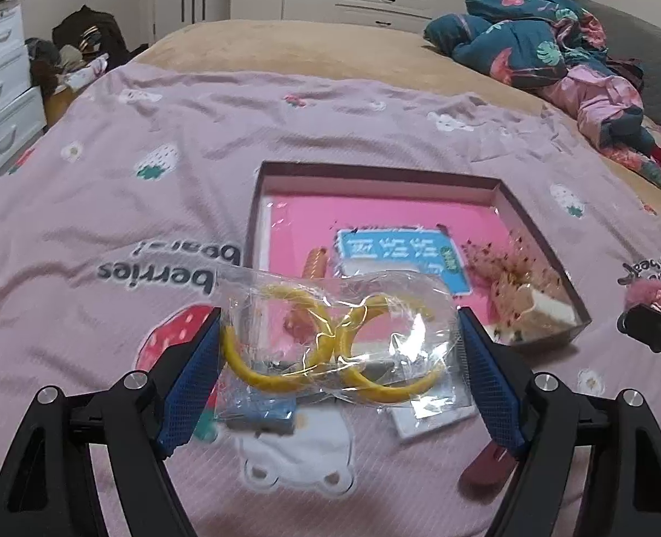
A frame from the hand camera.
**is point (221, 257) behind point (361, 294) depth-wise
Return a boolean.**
True

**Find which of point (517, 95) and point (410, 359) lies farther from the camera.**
Point (517, 95)

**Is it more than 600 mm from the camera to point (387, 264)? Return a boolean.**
False

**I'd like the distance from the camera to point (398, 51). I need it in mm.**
1031 mm

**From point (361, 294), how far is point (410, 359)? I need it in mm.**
28 mm

